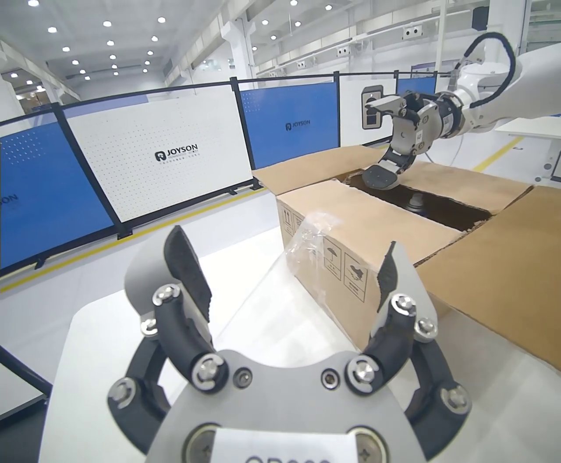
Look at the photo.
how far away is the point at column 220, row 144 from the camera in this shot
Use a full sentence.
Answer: From the viewpoint of this photo, the point at column 220, row 144 is 83.4 inches away.
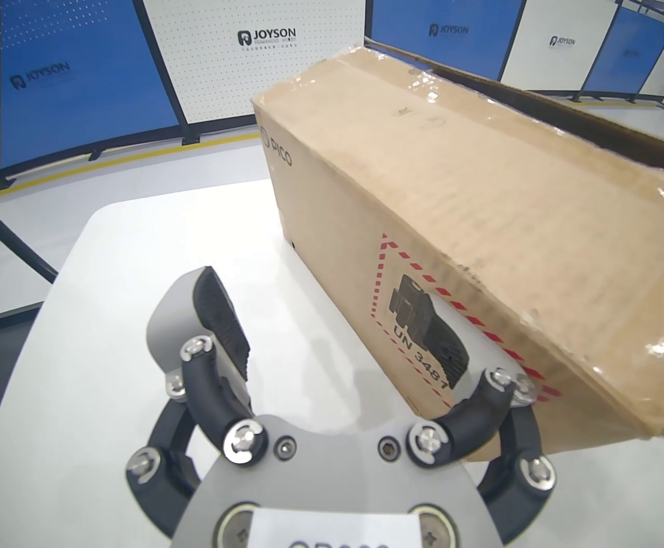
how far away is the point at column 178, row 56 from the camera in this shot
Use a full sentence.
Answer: From the viewpoint of this photo, the point at column 178, row 56 is 58.2 inches away.
